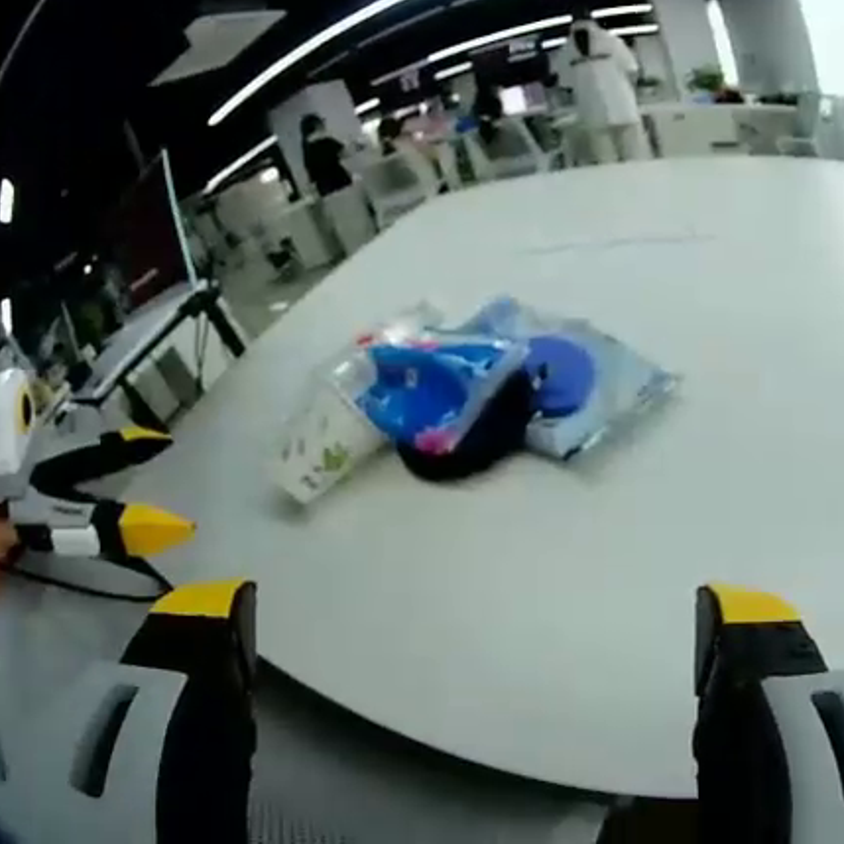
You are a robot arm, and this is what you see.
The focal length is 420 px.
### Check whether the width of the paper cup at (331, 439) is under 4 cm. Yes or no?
No

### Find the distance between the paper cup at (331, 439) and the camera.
It's roughly 0.290 m from the lens.

